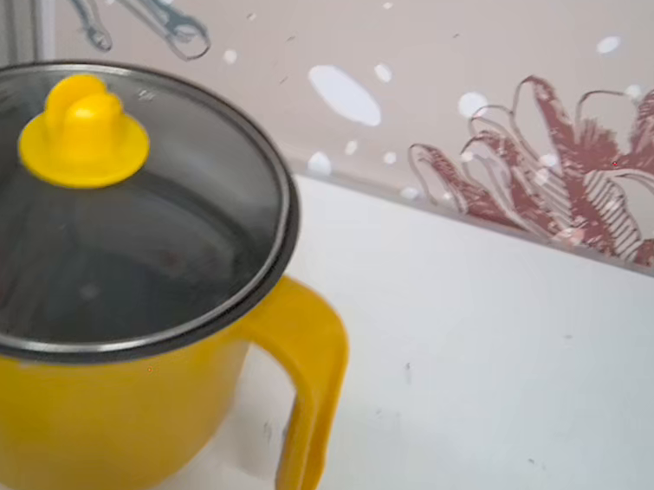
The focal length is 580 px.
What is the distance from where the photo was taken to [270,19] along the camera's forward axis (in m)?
0.45

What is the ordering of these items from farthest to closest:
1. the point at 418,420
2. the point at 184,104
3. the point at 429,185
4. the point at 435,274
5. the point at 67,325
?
the point at 429,185, the point at 435,274, the point at 418,420, the point at 184,104, the point at 67,325

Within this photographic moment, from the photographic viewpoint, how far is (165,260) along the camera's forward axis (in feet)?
0.62

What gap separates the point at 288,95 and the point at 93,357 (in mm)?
352

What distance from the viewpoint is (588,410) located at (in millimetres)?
380

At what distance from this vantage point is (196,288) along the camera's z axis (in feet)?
0.62

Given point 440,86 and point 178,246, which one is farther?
point 440,86

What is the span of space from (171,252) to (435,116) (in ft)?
1.09

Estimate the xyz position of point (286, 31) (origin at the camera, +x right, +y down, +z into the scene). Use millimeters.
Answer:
(-34, -152, 451)

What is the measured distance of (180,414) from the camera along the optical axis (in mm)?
215

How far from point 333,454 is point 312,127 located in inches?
10.51

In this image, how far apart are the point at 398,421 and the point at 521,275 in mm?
162

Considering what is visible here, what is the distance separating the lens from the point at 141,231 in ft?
0.63

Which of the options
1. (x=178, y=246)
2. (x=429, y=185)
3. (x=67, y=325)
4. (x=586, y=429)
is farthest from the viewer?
(x=429, y=185)

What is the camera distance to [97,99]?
19.0cm

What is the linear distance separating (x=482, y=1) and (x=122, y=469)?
366mm

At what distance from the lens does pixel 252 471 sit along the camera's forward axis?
0.28m

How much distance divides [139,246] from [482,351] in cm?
25.7

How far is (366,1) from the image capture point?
43.8 centimetres

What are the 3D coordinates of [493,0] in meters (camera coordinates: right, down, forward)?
(0.103, -0.154, 0.436)

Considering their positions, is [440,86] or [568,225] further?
[568,225]

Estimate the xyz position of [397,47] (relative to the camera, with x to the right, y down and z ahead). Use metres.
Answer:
(0.045, -0.136, 0.455)

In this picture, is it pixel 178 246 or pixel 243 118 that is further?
pixel 243 118
